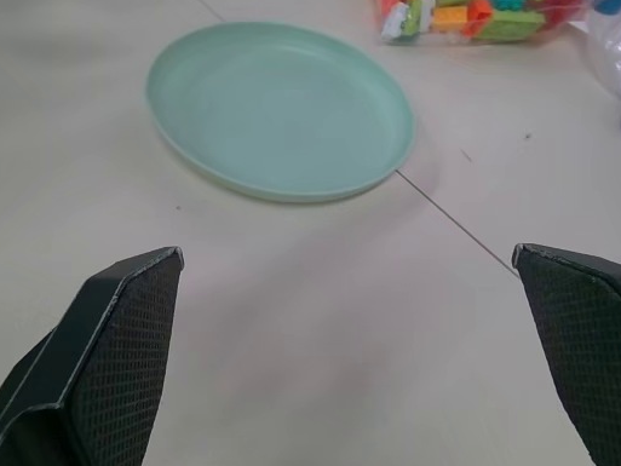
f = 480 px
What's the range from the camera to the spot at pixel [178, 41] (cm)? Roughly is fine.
37 cm
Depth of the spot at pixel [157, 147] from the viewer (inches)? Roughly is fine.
13 in
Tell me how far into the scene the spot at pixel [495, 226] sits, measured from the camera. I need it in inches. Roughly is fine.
14 in
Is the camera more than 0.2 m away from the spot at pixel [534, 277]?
no
